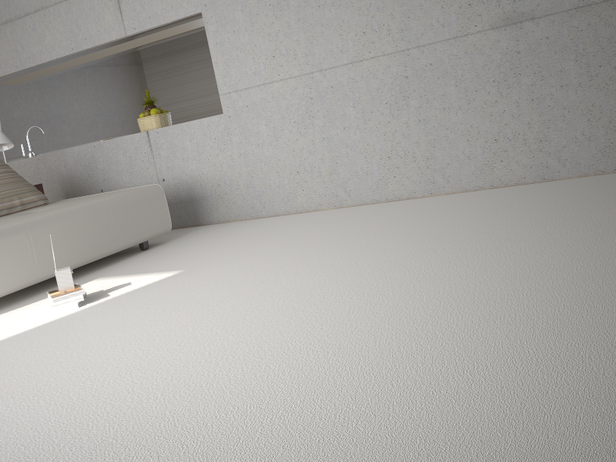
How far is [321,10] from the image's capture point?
5.43m

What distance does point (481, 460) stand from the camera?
157cm

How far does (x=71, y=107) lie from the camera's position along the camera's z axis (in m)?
10.1

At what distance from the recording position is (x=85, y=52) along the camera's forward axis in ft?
22.6

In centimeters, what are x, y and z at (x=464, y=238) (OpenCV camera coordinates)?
(86, 4, 371)

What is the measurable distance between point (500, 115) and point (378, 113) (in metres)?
0.98

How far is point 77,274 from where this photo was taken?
206 inches

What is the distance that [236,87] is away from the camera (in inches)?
236

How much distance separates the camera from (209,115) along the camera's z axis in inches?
439

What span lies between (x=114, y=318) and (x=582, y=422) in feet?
8.43

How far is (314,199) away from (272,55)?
1.32 metres

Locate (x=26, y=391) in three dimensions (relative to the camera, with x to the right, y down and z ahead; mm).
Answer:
(-1109, 627, 2725)

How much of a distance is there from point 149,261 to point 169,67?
22.8ft

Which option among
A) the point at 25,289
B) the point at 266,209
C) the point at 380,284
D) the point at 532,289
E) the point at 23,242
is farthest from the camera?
the point at 266,209

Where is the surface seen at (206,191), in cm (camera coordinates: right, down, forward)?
(-97, -38, 643)

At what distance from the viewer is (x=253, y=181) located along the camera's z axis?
242 inches

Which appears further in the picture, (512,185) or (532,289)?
(512,185)

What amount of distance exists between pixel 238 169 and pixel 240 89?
748mm

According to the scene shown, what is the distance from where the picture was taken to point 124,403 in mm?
2382

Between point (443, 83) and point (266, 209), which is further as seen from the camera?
point (266, 209)

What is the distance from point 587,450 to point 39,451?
1562 mm

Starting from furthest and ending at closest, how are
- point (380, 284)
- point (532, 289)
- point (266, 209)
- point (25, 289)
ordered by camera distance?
point (266, 209)
point (25, 289)
point (380, 284)
point (532, 289)

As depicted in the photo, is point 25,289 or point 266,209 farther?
point 266,209
